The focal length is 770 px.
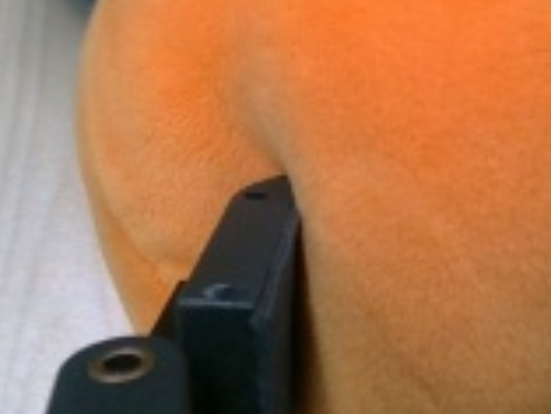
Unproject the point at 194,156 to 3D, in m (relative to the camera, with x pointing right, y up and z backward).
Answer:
(-0.010, 0.006, -0.097)

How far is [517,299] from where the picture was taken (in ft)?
0.250

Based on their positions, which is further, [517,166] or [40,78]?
[40,78]

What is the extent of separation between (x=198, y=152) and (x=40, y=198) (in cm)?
11.4

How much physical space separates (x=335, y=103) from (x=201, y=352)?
0.032 metres

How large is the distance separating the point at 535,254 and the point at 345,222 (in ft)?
0.066

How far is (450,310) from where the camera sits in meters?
0.077

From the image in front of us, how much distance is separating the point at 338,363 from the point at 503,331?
1.7 centimetres

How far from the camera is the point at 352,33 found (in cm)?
8.8

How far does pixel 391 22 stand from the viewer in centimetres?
8.8

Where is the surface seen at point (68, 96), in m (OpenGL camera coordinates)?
(-0.056, 0.031, -0.221)

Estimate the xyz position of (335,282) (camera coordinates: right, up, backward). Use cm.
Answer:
(0.6, -0.8, -8.0)

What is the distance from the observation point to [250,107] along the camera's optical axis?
0.304 feet

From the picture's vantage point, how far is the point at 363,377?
7.8 cm

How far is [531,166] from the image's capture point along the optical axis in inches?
3.13

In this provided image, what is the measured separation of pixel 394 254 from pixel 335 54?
0.025 meters

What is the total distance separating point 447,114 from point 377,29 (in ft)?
0.045

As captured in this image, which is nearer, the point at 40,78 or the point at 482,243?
the point at 482,243

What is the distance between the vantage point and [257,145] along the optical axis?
0.309ft

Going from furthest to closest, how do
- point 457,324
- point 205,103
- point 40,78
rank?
point 40,78 > point 205,103 > point 457,324

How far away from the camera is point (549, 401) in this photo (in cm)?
7.5

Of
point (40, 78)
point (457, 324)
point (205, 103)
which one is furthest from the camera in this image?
point (40, 78)
